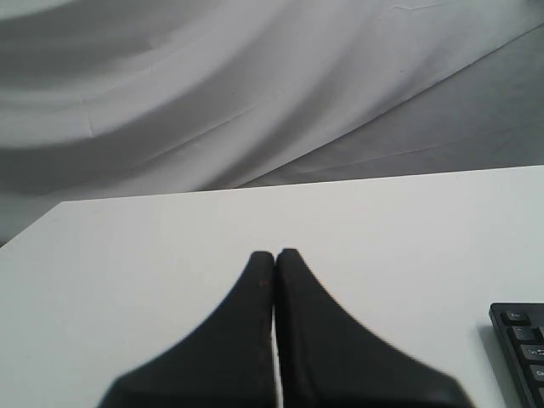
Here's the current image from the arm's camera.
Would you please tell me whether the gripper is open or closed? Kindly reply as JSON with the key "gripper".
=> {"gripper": "closed"}
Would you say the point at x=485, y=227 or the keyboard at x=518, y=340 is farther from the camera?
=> the point at x=485, y=227
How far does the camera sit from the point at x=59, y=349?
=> Somewhere near 39.3 cm.
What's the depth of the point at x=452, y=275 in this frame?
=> It's about 40.2 cm away.
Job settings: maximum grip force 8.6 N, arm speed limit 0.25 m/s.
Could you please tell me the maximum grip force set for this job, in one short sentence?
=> The maximum grip force is set to 8.6 N.
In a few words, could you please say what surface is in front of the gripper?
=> A plain white tabletop
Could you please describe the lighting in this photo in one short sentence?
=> The lighting is soft and fairly even, with no harsh shadows on the surface.
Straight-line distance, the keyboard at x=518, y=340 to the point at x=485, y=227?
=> roughly 19.2 cm
